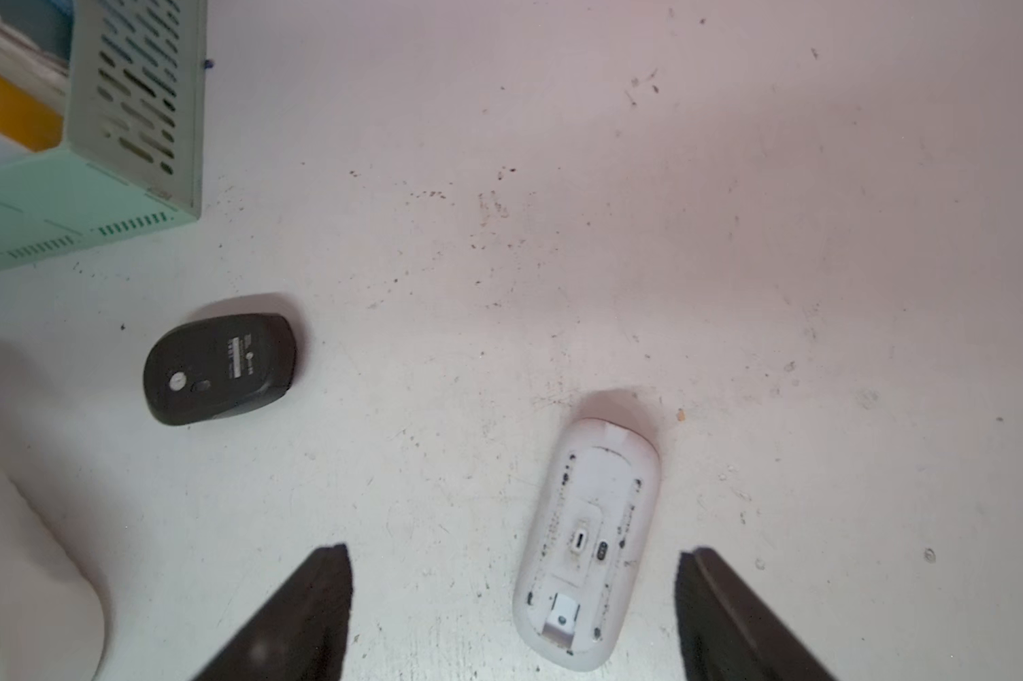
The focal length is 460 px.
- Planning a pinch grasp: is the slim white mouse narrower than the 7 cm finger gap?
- Yes.
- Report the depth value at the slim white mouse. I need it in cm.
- Approx. 22.6 cm.
